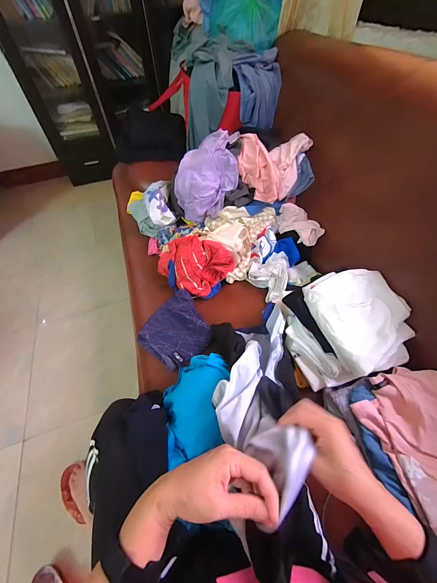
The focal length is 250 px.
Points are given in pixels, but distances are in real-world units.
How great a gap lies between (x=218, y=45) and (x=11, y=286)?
1384mm

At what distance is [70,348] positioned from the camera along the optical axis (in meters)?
1.054

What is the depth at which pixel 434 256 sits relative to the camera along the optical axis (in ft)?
1.917

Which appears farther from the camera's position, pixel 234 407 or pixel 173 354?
pixel 173 354

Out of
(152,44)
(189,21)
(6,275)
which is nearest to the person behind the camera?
(189,21)

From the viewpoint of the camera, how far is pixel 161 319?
69.2 centimetres

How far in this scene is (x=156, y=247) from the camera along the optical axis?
2.825ft

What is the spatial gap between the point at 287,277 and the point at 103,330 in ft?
2.719

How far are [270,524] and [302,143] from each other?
822mm

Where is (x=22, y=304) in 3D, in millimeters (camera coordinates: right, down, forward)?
(-945, 63, 1222)

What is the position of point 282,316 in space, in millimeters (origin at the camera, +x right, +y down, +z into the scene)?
(148, 59, 586)

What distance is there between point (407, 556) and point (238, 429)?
0.215 m

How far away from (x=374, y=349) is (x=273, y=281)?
0.973 feet

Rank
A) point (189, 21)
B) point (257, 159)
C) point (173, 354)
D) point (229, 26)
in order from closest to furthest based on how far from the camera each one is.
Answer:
1. point (173, 354)
2. point (257, 159)
3. point (229, 26)
4. point (189, 21)

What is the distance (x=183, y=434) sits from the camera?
468 millimetres

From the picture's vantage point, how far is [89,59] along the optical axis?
1407mm

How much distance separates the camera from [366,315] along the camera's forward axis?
0.531 meters

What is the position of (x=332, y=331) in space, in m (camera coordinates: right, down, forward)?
(0.233, 0.081, 0.517)

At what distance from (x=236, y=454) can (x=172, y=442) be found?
222 mm

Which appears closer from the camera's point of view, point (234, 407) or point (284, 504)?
point (284, 504)

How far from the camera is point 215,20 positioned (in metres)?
0.929

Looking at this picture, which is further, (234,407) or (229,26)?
(229,26)

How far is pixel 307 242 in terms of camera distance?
0.715 meters
